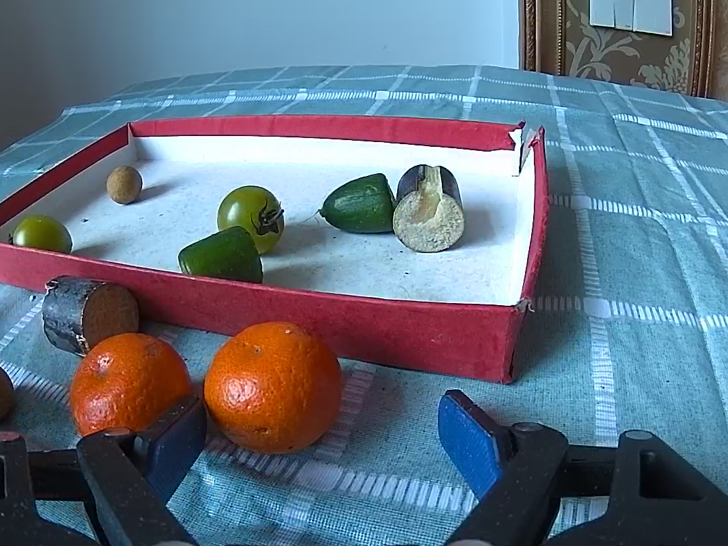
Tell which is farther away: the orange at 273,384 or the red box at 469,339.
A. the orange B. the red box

B

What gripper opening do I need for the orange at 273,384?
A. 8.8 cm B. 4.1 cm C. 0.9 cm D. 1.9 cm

B

